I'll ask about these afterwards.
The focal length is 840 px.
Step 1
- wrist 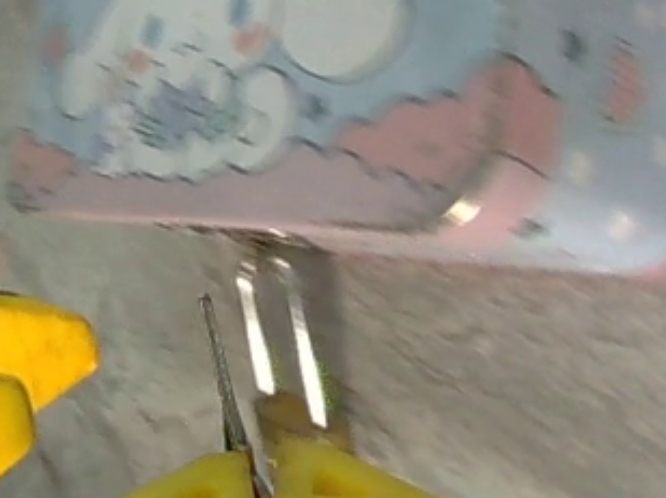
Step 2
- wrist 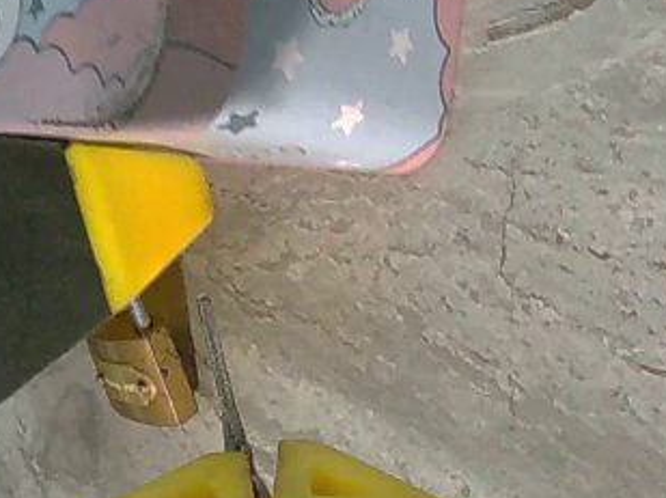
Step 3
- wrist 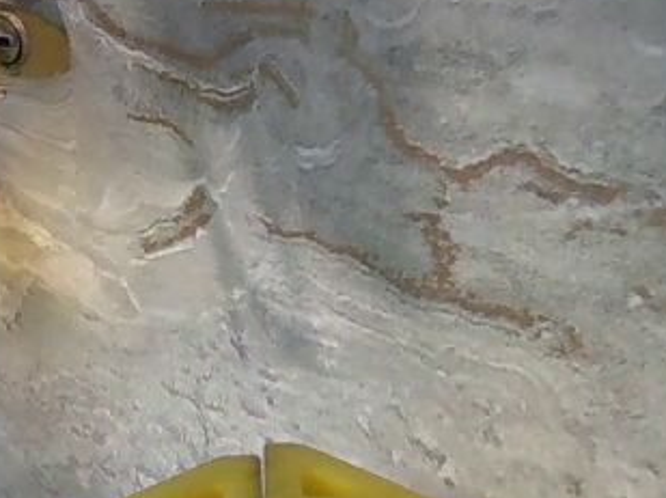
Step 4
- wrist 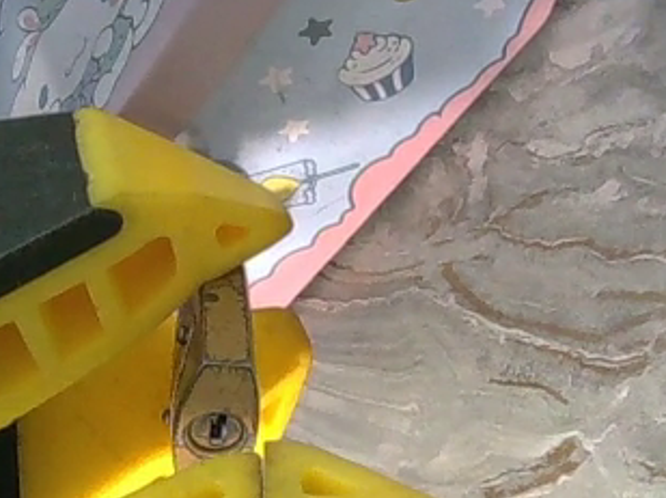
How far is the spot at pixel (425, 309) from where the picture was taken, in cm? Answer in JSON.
{"result_cm": 19.8}
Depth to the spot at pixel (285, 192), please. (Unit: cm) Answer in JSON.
{"result_cm": 19.4}
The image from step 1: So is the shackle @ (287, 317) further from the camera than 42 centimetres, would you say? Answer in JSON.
{"result": false}
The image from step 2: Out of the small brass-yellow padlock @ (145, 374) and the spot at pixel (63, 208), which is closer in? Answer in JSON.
{"result": "spot at pixel (63, 208)"}
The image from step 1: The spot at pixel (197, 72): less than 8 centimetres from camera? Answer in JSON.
{"result": false}
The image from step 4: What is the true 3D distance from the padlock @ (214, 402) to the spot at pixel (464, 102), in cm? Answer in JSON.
{"result_cm": 9.6}
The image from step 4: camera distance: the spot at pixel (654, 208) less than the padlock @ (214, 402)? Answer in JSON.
{"result": false}
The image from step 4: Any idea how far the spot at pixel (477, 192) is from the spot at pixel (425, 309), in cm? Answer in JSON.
{"result_cm": 2.9}
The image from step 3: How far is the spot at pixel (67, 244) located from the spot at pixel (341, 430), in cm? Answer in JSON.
{"result_cm": 7.6}
